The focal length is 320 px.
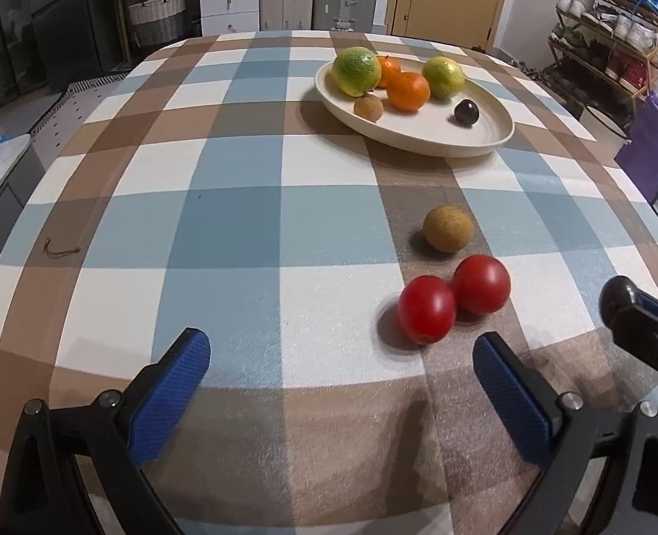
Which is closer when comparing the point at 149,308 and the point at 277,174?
the point at 149,308

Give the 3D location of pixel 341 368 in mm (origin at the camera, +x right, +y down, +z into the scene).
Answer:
(6, 53, 161)

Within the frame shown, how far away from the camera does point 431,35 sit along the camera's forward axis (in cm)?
234.0

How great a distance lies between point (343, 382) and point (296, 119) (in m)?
0.253

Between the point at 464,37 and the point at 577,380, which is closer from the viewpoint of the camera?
the point at 577,380

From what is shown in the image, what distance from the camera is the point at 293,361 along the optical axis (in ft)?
0.532

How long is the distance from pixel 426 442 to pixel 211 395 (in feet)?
0.368

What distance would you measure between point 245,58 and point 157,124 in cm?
21.3

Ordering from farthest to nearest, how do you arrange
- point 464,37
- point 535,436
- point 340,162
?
point 464,37 → point 340,162 → point 535,436

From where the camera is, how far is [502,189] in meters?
0.257

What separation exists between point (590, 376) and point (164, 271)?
30.1 centimetres

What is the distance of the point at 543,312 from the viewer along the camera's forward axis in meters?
0.185

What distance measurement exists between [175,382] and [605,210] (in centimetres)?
42.2

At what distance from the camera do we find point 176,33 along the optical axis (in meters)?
1.577

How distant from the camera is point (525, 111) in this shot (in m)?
0.379

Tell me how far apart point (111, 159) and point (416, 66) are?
0.398 meters

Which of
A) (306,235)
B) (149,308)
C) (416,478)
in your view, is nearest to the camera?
(416,478)

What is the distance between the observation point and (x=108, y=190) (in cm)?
22.5

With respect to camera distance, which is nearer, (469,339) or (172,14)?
(469,339)

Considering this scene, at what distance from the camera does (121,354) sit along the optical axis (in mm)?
152

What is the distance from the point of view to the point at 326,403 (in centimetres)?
15.0

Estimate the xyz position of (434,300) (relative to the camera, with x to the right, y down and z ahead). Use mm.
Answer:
(53, 17, 153)

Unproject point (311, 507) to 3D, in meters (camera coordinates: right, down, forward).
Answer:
(-0.010, 0.115, 0.118)
